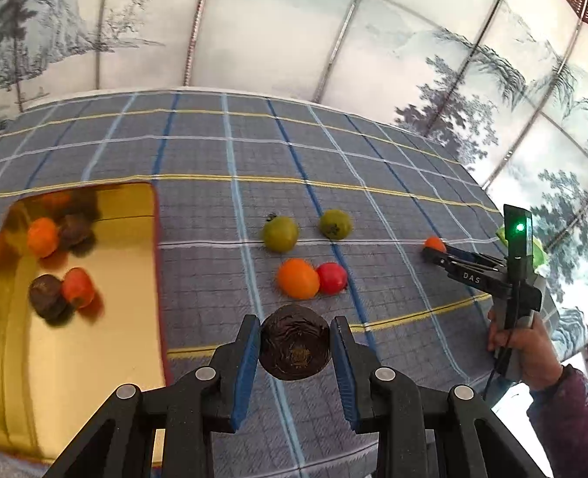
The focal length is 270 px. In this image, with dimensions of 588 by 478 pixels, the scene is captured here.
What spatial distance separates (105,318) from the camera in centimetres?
17.9

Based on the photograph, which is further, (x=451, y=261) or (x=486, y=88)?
(x=486, y=88)

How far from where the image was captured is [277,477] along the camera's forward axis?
0.452 feet

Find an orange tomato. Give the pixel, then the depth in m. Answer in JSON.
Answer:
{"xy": [298, 278], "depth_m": 0.232}

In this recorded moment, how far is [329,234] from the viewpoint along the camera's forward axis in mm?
304

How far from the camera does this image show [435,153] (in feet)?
2.317

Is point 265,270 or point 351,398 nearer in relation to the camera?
point 351,398

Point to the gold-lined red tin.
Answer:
(74, 371)

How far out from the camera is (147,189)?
0.750 ft

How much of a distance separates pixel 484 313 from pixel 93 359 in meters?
0.471

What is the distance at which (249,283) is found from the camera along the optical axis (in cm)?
24.5

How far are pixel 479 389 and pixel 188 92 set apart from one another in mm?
744

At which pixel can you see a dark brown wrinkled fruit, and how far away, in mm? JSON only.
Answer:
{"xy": [294, 350], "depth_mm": 110}

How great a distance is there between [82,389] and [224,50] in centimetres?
96.4

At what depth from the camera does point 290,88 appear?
2.937 ft

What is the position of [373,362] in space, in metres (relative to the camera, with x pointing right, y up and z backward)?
(0.027, -0.041, -0.081)

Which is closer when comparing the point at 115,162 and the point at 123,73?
the point at 115,162

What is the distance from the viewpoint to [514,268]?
0.720 ft

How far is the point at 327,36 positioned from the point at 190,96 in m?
0.588

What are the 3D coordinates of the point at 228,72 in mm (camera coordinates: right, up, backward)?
(-229, 589, -794)
